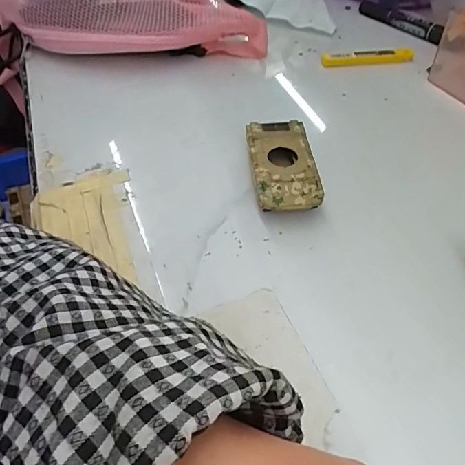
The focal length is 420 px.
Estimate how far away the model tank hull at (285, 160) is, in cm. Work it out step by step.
Opposite edges: (285, 122), (285, 211)
Physical span across the line of sight: about 7.3 cm
Span in the image = 211 - 122 = 89 px
Distance = focal length * physical span / span in the image = 420 * 7.3 / 89 = 34.4 cm
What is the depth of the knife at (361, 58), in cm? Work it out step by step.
Opposite edges: (320, 60), (413, 54)
Physical span across the line of sight: about 10.5 cm
Span in the image = sqrt((413 - 320)^2 + (60 - 54)^2) = 93 px
Distance = focal length * physical span / span in the image = 420 * 10.5 / 93 = 47.4 cm
